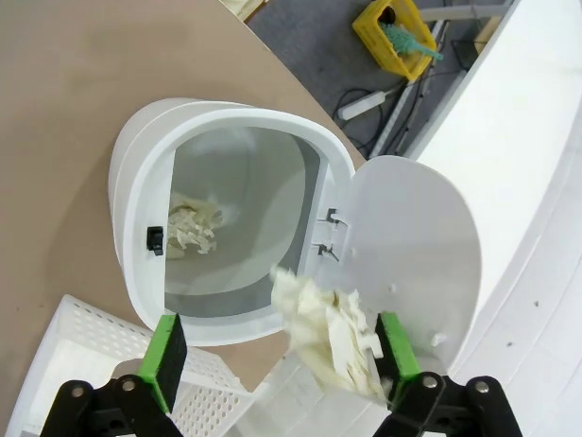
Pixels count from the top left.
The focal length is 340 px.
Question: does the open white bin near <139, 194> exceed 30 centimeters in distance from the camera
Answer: no

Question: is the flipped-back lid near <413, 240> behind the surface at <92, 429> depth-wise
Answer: yes

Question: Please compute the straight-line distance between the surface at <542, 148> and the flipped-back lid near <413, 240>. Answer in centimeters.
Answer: Looks like 85.5 centimeters.

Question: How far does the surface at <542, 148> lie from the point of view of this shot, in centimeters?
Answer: About 71.0 centimeters.

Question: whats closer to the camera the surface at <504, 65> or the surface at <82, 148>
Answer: I'd say the surface at <82, 148>.

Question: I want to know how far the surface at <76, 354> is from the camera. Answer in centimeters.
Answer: The camera is 27.1 centimeters from the surface at <76, 354>.

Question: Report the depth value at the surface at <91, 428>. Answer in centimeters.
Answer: I'd say 7.5 centimeters.

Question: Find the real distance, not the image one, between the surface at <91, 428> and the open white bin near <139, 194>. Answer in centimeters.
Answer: About 9.6 centimeters, straight-line.

